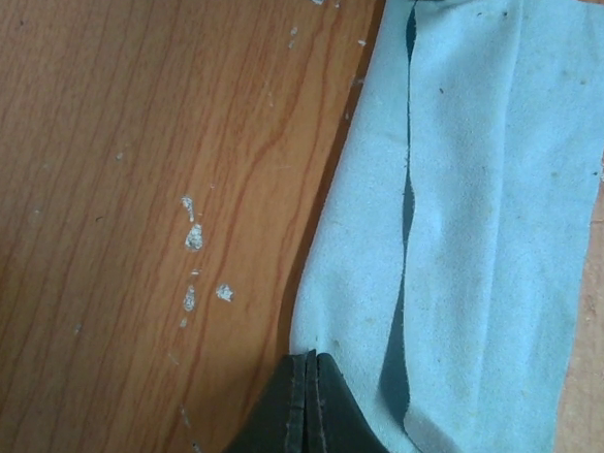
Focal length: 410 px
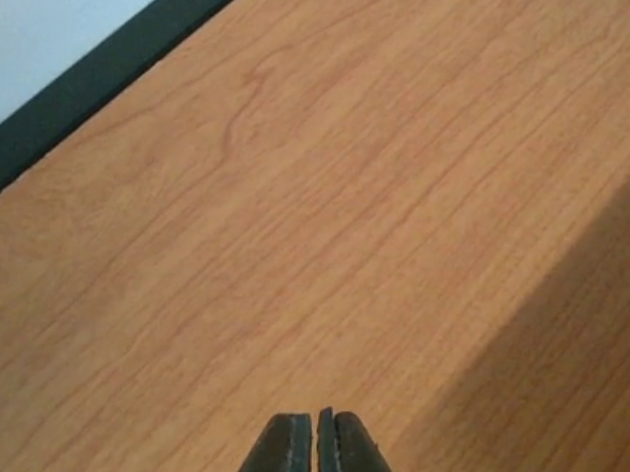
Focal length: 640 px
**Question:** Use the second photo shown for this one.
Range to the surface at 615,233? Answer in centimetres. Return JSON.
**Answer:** {"value_cm": 18.5}

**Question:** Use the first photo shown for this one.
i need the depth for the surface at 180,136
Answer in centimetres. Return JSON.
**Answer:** {"value_cm": 11.2}

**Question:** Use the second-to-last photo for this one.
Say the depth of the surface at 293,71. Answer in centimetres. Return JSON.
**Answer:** {"value_cm": 11.6}

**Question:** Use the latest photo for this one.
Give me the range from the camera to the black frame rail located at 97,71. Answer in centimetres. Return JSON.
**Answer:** {"value_cm": 21.9}

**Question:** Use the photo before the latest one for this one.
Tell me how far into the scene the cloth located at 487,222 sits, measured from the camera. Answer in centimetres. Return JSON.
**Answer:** {"value_cm": 10.2}

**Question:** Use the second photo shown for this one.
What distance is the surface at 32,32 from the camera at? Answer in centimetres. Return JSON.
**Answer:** {"value_cm": 20.3}

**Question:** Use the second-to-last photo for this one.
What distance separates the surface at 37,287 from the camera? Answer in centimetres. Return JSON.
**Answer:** {"value_cm": 10.4}

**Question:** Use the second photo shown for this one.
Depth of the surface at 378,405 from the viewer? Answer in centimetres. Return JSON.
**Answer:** {"value_cm": 17.3}

